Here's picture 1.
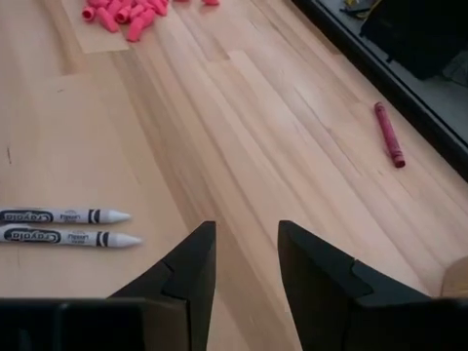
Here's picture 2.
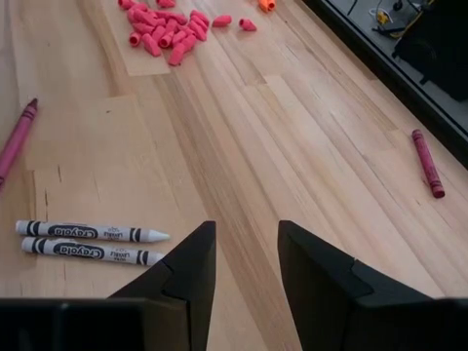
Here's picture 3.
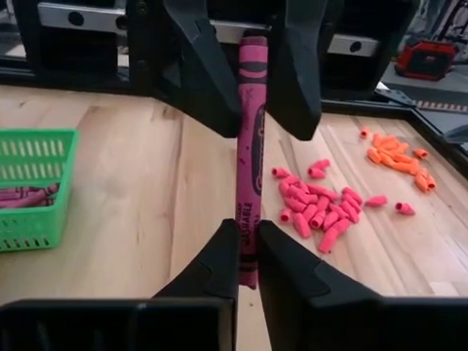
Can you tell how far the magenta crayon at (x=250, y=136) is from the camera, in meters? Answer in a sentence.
It's 0.096 m away.

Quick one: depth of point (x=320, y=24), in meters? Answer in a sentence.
It's roughly 0.138 m from the lens.

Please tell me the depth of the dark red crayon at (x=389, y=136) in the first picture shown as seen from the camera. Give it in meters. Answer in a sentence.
It's 0.316 m away.

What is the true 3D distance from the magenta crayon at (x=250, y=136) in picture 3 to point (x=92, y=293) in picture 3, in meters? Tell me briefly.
0.204 m or so.

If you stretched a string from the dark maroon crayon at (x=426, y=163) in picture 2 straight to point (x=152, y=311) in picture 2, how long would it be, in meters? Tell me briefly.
Looks like 0.340 m.

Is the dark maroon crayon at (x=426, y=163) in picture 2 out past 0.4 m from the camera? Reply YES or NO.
NO

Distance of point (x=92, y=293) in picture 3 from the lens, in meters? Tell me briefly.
0.234 m from the camera.

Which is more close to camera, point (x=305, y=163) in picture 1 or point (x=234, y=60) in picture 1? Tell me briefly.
point (x=305, y=163) in picture 1

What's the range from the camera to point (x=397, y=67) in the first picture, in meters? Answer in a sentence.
The camera is 2.205 m from point (x=397, y=67) in the first picture.

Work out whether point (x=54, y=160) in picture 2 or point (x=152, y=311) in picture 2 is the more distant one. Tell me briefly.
Point (x=54, y=160) in picture 2.

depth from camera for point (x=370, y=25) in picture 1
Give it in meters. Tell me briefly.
About 2.207 m.

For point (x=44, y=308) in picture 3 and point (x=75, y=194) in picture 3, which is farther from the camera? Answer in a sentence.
It would be point (x=75, y=194) in picture 3.

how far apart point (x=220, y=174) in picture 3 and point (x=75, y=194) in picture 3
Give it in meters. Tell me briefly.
roughly 0.156 m

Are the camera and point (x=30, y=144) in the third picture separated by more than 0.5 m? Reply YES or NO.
NO

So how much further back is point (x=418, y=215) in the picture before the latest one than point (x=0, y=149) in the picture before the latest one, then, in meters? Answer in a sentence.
Point (x=418, y=215) in the picture before the latest one sits 0.056 m further back.

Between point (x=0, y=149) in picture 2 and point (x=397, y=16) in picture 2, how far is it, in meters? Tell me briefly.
Roughly 3.259 m.

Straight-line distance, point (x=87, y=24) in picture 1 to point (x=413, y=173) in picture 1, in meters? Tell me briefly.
Somewhere around 0.343 m.

